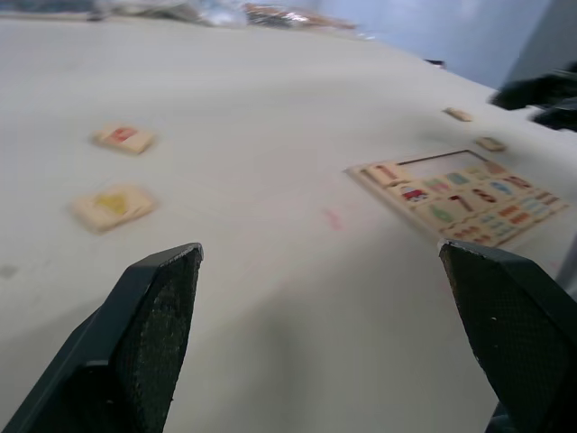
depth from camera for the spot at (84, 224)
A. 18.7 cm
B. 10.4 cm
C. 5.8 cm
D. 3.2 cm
A

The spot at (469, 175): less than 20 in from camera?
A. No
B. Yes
B

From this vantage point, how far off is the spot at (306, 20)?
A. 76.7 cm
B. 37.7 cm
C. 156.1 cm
A

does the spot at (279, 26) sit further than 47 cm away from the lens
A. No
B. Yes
B

